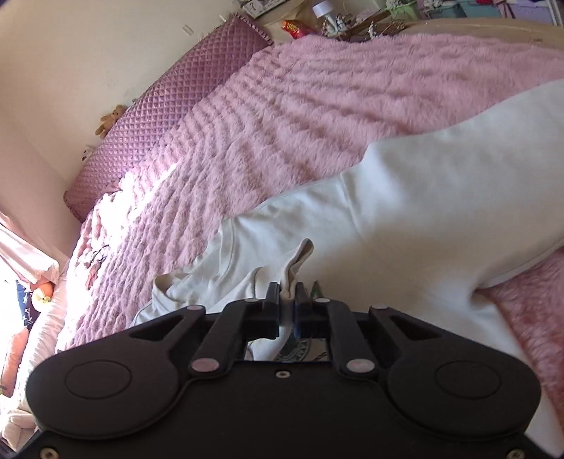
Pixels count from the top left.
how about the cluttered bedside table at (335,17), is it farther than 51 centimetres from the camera yes
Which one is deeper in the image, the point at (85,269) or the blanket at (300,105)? The point at (85,269) is the farther one.
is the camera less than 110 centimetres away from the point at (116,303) yes
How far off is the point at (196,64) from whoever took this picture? Depth: 141.6 centimetres.
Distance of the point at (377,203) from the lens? Roughly 23.6 centimetres from the viewpoint.
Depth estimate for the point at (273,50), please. 118.8 centimetres.
